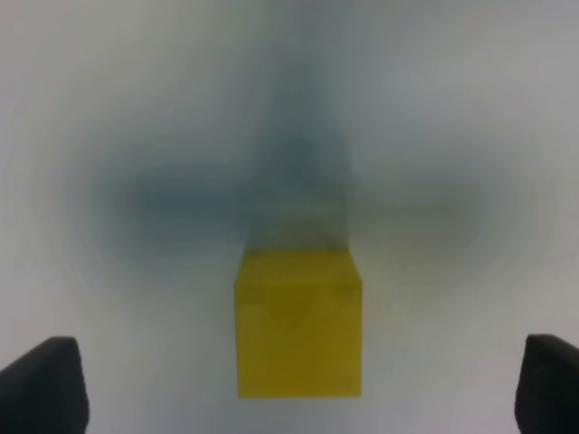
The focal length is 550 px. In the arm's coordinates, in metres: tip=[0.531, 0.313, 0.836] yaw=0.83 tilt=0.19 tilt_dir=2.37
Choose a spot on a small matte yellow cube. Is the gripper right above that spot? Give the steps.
Small matte yellow cube: pixel (298, 298)
Spot straight below the gripper: (302, 274)
Offset right in the image ≈ -0.001 m
Offset up in the image ≈ -0.006 m
Image right, in the arm's axes = (cos(yaw), sin(yaw)) = (cos(0.83), sin(0.83)) = (0.675, 0.738)
Image up, in the arm's axes = (-sin(yaw), cos(yaw)) = (-0.738, 0.675)
Move = offset right × image right + offset up × image up = -0.001 × (0.675, 0.738) + (-0.006) × (-0.738, 0.675) = (0.004, -0.005) m
New position = tip + move = (0.531, 0.313) + (0.004, -0.005) = (0.535, 0.308) m
Distance to move = √(0.004² + (-0.005)²) = 0.006 m
Lined up (within 0.02 m)? 0.006 < 0.02, so yes
